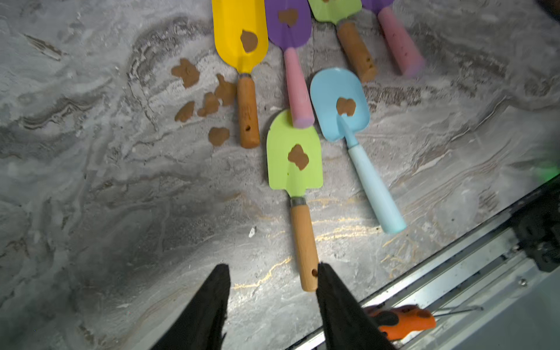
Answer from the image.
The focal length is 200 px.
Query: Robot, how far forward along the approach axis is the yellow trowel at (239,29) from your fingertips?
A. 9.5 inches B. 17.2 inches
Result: A.
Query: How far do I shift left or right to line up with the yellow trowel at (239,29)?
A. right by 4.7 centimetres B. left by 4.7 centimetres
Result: B.
